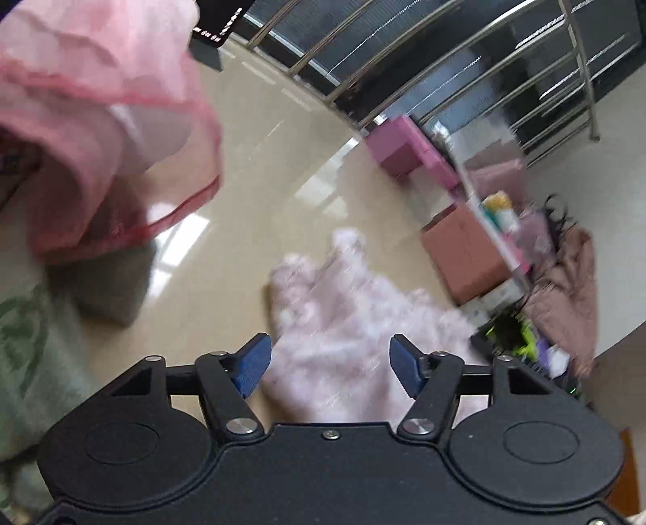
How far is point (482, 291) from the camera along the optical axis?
1.810 ft

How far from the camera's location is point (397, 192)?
0.735m

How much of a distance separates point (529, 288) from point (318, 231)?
58.2 centimetres

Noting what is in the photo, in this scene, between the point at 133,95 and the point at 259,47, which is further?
the point at 259,47

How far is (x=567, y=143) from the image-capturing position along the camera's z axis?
0.978m

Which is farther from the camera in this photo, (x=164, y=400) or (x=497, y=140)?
(x=497, y=140)

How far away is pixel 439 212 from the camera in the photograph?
705 mm

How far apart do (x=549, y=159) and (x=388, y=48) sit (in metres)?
0.943

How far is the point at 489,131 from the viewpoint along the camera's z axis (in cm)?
75.2

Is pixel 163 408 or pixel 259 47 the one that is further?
pixel 259 47

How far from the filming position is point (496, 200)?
0.611 m

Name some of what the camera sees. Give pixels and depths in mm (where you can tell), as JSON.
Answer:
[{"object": "glossy beige table", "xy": [250, 170], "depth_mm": 293}, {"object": "green-printed cloth", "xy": [24, 343]}, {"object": "pale pink lacy garment", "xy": [343, 315]}, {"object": "red hem", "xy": [121, 240], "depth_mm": 100}]

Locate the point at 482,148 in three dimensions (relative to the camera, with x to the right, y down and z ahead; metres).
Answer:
(0.442, -0.337, 0.746)

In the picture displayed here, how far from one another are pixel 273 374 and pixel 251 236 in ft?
0.401

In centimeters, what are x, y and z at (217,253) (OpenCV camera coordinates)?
(-7.9, -0.8, 20.1)

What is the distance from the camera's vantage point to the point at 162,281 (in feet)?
0.511

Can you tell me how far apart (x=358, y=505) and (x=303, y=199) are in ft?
1.076

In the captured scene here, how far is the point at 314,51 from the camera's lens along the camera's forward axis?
61.4cm
